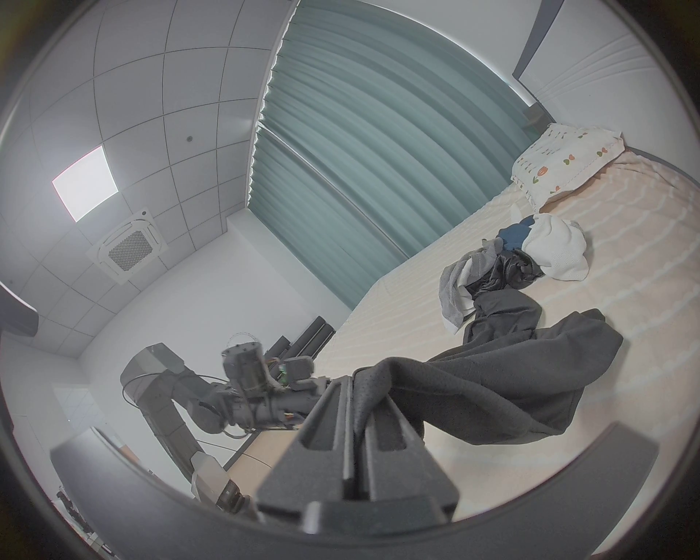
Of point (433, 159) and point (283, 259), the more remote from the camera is point (283, 259).
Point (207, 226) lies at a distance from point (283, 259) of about 1.4 m.
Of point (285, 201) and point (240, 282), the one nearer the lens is point (285, 201).
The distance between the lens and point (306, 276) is 3.2 m.
